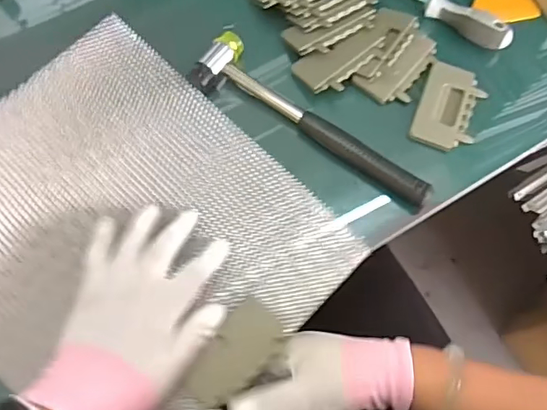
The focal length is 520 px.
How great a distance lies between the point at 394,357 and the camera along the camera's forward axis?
385 mm

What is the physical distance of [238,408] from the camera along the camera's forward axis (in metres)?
0.377

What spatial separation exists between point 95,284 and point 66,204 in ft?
0.306

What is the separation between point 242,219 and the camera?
1.471 feet

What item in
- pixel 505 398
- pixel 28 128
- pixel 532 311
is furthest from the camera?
pixel 532 311

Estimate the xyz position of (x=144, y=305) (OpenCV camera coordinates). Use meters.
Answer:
(-0.095, 0.075, 0.392)

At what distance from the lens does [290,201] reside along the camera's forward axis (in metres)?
0.453

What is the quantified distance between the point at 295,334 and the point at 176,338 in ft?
0.305

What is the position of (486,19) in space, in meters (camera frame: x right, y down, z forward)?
(0.202, -0.175, 0.487)

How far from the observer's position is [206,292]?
41.5 centimetres

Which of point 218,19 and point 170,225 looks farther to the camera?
point 218,19

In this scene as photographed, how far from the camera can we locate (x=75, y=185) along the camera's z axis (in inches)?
18.40

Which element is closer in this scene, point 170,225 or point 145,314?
point 145,314

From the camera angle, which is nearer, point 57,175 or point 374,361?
point 374,361

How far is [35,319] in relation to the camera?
1.385 ft

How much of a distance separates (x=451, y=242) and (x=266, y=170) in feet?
2.787

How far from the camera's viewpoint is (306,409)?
1.230ft

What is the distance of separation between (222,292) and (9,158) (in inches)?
8.98

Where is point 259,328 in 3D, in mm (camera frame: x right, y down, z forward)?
(-11, 99, 417)

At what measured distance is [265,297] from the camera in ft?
1.393

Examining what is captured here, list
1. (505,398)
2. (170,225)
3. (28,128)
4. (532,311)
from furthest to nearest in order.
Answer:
(532,311), (28,128), (170,225), (505,398)

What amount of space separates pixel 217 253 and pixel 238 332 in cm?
6.6

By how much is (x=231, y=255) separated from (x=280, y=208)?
0.058 m
